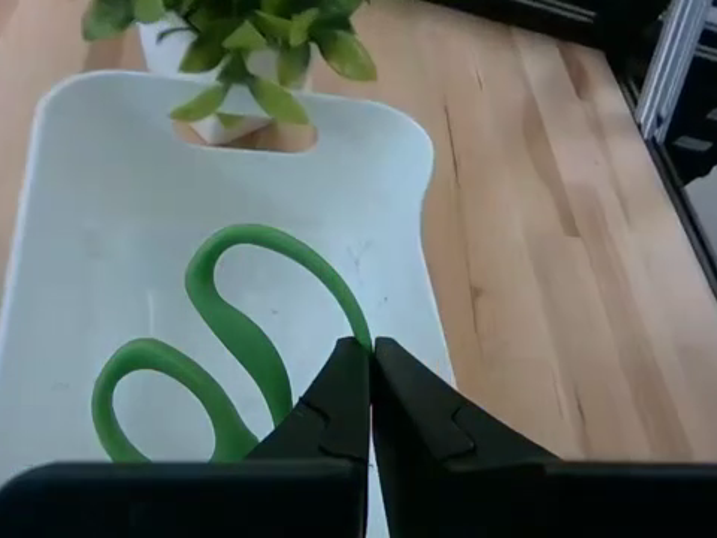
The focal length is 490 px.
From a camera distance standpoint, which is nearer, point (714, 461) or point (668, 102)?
point (714, 461)

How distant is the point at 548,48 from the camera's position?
43.6 cm

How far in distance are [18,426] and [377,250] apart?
142 millimetres

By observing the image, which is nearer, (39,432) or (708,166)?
(39,432)

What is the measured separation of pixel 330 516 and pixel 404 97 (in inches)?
13.05

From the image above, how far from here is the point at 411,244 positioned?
19.4 cm

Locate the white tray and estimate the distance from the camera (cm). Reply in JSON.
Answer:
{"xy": [67, 196], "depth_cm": 16.2}

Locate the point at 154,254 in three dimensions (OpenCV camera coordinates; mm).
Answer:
(-88, -6, 202)

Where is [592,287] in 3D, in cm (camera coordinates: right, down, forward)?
(14.2, 1.1, 30.4)

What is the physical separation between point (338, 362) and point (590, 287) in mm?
257

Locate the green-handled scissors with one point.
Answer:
(250,347)

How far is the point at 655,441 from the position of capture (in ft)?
0.857

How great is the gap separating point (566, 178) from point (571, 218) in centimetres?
3.7

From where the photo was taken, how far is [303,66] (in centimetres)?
18.1

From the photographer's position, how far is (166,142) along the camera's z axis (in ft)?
0.599

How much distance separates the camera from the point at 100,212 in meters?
0.180

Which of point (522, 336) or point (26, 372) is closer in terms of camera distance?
point (26, 372)

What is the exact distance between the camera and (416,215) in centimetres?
19.4

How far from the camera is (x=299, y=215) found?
231 millimetres
